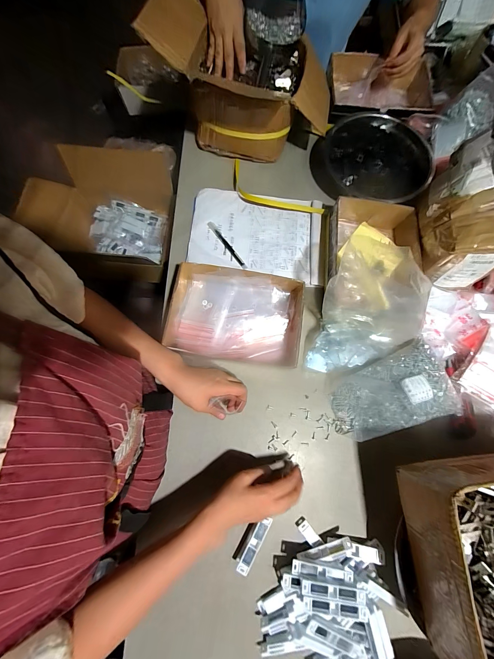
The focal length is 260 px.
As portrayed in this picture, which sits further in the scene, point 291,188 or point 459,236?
point 291,188

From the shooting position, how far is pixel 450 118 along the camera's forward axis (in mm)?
566

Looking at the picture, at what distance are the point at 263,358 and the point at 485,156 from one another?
1.672ft

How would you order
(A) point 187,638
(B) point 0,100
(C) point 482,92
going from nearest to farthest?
1. (A) point 187,638
2. (C) point 482,92
3. (B) point 0,100

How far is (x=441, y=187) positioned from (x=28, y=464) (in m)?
0.712

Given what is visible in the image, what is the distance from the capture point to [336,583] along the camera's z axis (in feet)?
1.331

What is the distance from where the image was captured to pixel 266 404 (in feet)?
1.727

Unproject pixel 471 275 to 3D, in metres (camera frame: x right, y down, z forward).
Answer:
(0.437, -0.106, 0.515)

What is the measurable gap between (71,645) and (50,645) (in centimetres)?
8.9

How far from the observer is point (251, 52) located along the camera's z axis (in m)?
0.569

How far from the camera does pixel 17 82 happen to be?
3.730 feet

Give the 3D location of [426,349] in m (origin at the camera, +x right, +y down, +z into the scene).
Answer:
(0.351, 0.038, 0.516)

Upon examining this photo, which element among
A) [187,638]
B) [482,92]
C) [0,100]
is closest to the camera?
[187,638]

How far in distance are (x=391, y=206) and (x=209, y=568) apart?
0.804 metres

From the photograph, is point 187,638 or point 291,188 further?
point 291,188

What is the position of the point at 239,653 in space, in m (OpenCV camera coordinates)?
(-0.012, 0.528, 0.431)

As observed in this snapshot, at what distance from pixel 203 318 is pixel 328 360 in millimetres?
268

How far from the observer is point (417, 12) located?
67.9 cm

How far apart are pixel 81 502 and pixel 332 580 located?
1.350ft

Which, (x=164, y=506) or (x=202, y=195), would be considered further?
(x=202, y=195)

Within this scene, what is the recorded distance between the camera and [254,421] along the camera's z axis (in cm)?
51.9

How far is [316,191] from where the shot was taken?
64.8cm

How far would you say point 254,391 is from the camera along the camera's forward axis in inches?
20.98
